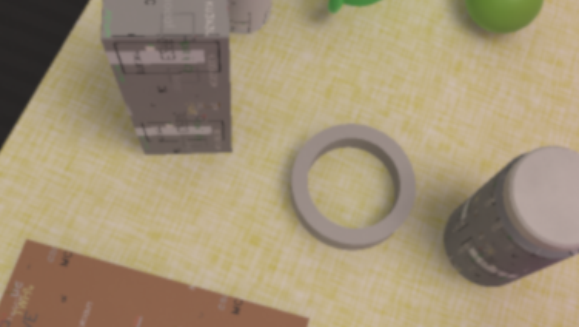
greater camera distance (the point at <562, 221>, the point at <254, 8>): the point at <254, 8>
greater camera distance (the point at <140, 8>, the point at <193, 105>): the point at <193, 105>
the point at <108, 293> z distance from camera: 54 centimeters
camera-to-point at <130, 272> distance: 55 centimeters
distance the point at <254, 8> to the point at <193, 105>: 14 centimeters
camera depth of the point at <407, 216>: 56 centimeters
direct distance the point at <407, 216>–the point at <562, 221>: 15 centimeters
